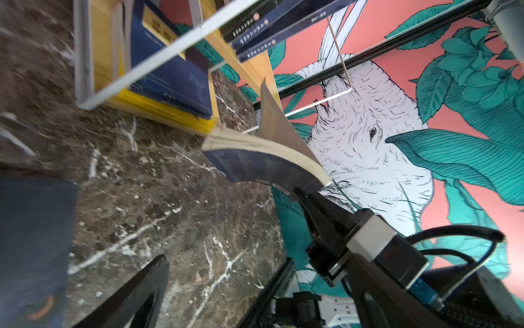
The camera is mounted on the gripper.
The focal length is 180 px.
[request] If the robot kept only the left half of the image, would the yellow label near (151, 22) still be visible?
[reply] Yes.
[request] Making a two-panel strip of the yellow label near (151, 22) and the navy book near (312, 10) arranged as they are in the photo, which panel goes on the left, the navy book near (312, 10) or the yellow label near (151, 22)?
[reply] The yellow label.
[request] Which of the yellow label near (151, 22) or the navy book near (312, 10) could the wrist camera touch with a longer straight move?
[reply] The yellow label.
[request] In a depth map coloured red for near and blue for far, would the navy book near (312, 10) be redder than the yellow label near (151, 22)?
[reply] Yes.
